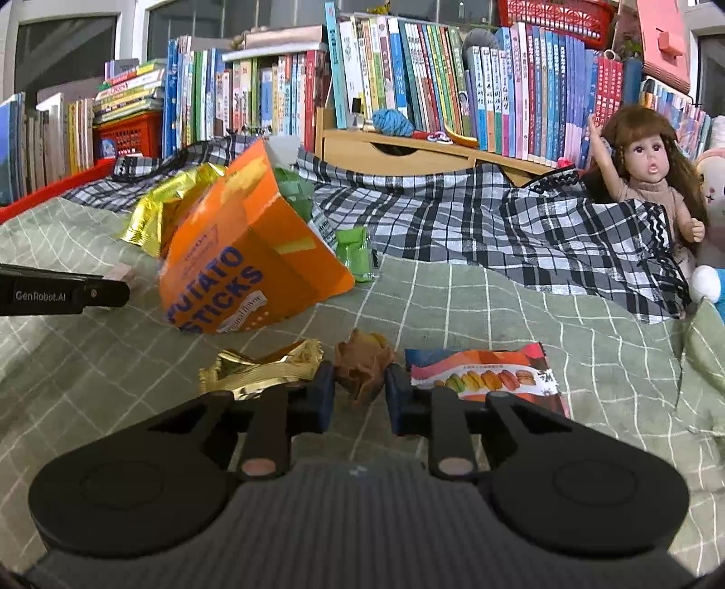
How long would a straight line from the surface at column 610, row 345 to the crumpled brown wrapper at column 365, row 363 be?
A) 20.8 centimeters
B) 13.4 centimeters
A

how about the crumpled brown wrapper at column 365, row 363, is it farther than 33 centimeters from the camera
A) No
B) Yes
A

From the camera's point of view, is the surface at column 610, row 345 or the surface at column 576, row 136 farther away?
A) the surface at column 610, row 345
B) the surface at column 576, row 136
B

